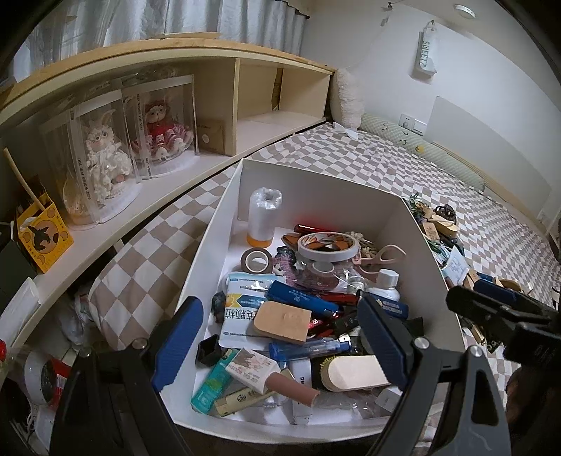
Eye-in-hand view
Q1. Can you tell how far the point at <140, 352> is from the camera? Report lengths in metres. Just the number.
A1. 0.063

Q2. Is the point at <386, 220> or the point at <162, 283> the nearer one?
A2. point at <162, 283>

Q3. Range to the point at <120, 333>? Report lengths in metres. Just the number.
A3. 0.202

